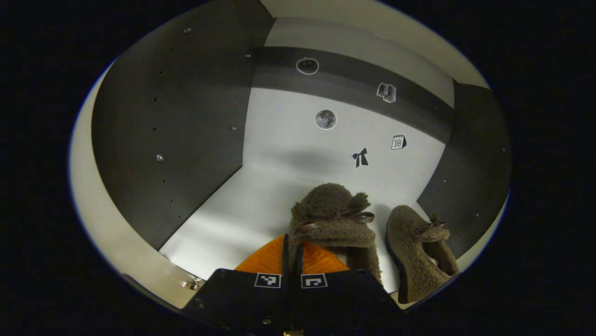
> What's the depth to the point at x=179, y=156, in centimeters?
12.8 cm
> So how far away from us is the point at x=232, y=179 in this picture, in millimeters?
284 mm
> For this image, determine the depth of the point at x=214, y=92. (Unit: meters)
0.149 m
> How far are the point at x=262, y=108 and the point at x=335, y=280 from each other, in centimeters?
31.4 cm
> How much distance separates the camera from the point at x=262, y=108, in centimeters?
27.4 cm
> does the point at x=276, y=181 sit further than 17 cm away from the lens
yep
